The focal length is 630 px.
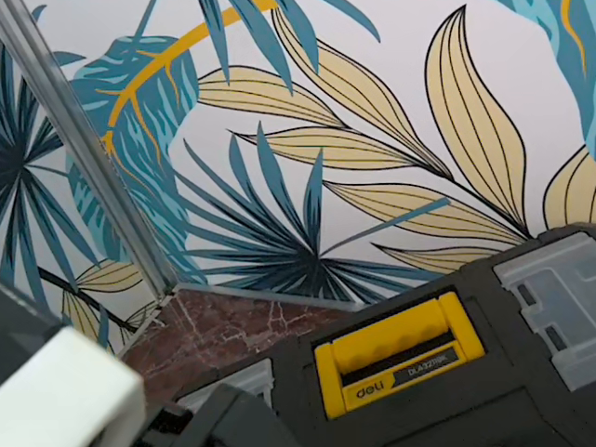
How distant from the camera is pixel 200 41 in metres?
0.712

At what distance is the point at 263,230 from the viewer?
2.793 feet

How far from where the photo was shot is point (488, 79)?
0.559 meters

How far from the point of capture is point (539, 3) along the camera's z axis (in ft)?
1.626

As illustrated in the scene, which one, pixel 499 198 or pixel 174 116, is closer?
pixel 499 198

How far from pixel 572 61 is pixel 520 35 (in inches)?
1.94

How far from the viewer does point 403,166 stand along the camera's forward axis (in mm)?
668

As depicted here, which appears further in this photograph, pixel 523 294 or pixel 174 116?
pixel 174 116

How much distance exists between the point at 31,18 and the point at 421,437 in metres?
0.705

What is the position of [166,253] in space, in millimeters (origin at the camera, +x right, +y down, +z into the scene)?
(-195, 40, 1008)

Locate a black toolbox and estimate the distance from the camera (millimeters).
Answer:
(508,421), 390 millimeters

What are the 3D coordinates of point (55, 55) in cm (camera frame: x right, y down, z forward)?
(-31.0, -20.8, 85.6)

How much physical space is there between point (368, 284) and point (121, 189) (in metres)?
0.396

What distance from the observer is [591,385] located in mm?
385

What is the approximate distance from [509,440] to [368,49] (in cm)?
36.9

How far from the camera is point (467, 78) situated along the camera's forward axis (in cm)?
56.9

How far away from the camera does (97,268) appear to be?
3.196 feet

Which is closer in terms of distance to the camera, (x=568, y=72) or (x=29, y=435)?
(x=29, y=435)
